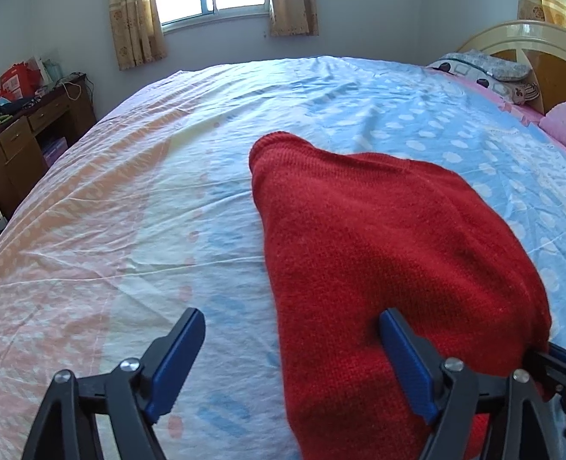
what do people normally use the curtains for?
they're used to block light and give privacy at a window.
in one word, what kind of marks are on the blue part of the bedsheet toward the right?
spots
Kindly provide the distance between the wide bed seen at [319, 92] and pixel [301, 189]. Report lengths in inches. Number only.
19
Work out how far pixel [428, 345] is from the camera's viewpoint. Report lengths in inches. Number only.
3
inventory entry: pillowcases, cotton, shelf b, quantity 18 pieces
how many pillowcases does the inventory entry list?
18 pieces
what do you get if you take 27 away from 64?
it's 37
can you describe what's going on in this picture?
a gripper is reaching over a bed in a bedroom, with one of its fingers pressed up against a bulky red knitted item. behind it there's a window with patterned curtains, a wooden desk with some clutter off to the left, and pillows by the headboard on the right.
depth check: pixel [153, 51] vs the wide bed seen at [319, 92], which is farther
pixel [153, 51]
